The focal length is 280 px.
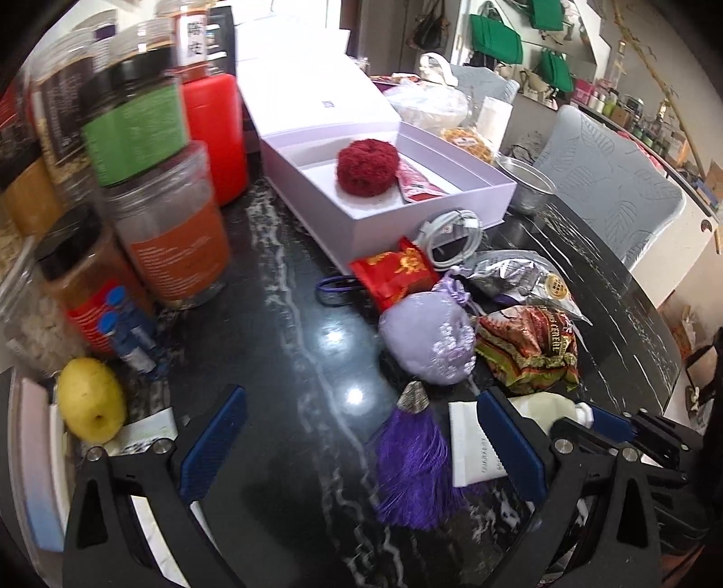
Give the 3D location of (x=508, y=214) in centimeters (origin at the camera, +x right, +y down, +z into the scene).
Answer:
(20.0, -12.4, 32.2)

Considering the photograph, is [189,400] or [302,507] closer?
[302,507]

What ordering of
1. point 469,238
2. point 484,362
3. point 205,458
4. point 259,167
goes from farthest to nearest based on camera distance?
point 259,167
point 469,238
point 484,362
point 205,458

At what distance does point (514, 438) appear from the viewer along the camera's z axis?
2.92 inches

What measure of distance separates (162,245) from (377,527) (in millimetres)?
213

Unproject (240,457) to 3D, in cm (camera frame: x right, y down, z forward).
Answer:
(-7.0, 8.8, 13.4)

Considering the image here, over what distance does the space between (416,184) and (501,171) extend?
12.2 centimetres

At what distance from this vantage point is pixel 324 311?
0.20m

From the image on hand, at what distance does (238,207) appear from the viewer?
0.28 meters

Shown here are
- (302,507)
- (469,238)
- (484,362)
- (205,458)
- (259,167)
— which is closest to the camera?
(205,458)

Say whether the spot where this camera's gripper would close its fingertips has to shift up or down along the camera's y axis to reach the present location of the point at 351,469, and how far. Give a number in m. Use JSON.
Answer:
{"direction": "down", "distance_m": 0.057}

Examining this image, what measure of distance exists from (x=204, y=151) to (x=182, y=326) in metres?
0.13

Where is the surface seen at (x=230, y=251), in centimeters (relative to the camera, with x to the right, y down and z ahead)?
(-12.1, -5.1, 23.6)

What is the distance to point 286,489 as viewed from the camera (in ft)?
0.41

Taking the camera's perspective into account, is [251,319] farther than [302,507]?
Yes

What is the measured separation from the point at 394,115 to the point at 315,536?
500 mm

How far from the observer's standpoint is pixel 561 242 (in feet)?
0.99

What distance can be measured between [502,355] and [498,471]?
76mm

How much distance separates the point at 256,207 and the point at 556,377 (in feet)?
1.06

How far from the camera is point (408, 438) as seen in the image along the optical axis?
145 millimetres

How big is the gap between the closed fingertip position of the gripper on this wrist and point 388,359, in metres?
0.06

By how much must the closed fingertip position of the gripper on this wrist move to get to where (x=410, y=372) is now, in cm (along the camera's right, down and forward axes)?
(2.9, 0.3, 2.5)

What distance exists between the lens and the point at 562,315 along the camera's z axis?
0.16m

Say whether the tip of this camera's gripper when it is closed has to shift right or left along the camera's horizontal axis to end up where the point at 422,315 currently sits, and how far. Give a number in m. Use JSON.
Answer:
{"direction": "right", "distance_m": 0.038}

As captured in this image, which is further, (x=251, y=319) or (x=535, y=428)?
(x=251, y=319)

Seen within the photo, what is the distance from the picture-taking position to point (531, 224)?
31.6 cm

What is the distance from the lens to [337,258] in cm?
22.5
